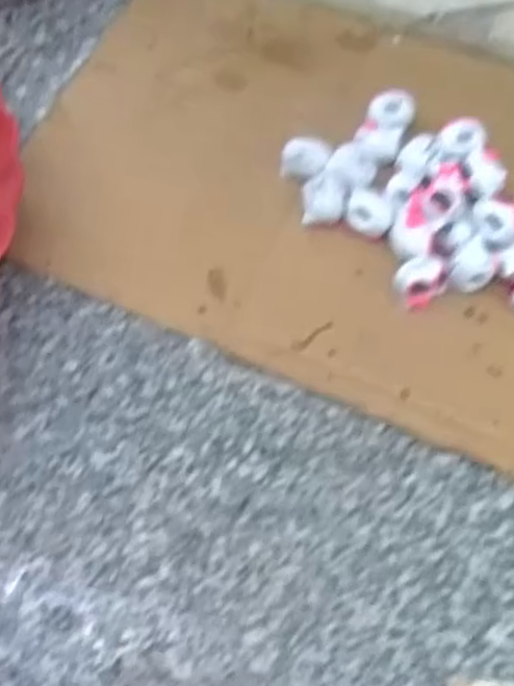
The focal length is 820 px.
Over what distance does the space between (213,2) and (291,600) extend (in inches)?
13.91

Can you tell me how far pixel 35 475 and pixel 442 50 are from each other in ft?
1.126

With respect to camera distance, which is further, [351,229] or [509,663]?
[351,229]

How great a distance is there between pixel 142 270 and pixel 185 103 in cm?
11.3

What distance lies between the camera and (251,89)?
480 millimetres

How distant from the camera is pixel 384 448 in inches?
15.60

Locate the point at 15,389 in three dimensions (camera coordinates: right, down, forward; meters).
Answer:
(-0.119, 0.023, 0.395)

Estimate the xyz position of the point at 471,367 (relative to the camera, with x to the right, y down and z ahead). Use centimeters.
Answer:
(10.6, 1.2, 41.1)

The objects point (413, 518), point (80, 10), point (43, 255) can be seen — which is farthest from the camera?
point (80, 10)

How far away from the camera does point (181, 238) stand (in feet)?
1.425

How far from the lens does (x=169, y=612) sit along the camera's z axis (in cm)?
35.7

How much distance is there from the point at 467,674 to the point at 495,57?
0.345 meters

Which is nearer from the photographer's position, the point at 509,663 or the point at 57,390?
the point at 509,663

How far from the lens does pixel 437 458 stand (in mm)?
395

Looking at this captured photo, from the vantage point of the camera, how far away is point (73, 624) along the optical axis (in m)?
0.352

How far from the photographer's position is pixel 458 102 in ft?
1.622

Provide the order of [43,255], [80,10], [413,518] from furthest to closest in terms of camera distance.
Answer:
[80,10], [43,255], [413,518]

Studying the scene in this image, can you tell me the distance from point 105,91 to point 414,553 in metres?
0.308

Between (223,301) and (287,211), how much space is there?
0.064 m

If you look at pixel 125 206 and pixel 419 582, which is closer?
pixel 419 582

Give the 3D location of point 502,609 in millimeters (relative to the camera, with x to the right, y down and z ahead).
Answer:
(108, 118, 368)

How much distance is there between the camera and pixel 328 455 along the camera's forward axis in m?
0.393

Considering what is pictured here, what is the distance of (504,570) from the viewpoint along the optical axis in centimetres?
37.6
